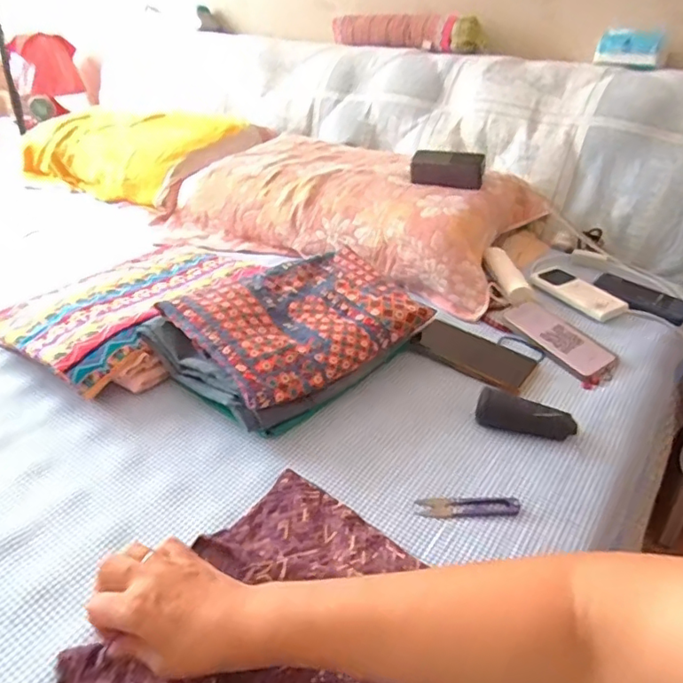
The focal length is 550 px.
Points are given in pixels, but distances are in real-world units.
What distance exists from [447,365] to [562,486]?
0.22m

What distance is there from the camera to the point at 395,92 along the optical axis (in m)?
1.23

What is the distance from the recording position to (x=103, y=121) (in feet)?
4.55

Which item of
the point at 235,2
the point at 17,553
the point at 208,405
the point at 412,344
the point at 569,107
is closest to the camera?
the point at 17,553

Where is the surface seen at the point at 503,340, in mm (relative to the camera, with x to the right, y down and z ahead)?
(234, -2, 790)

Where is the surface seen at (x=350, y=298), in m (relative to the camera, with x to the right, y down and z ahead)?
(0.012, -0.057, 0.730)

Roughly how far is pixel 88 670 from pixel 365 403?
1.258 ft

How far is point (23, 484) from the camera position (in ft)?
1.79

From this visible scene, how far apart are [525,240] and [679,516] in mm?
610

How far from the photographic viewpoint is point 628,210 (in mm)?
993

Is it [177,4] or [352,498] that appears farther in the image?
[177,4]

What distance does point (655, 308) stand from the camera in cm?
85.7

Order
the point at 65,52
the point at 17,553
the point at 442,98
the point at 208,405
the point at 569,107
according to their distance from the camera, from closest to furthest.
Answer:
1. the point at 17,553
2. the point at 208,405
3. the point at 569,107
4. the point at 442,98
5. the point at 65,52

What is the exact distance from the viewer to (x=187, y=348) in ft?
2.18

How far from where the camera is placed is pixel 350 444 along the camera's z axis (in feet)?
1.99

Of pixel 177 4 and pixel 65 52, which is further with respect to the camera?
pixel 65 52

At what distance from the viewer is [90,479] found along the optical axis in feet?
1.82

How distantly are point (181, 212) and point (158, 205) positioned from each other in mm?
64

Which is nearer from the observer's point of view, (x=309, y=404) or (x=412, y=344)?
(x=309, y=404)

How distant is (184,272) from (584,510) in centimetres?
62.5

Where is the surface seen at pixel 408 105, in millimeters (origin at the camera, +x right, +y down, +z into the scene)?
(149, -523, 1212)

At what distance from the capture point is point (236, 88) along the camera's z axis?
1.49m

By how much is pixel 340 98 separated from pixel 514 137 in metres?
0.44
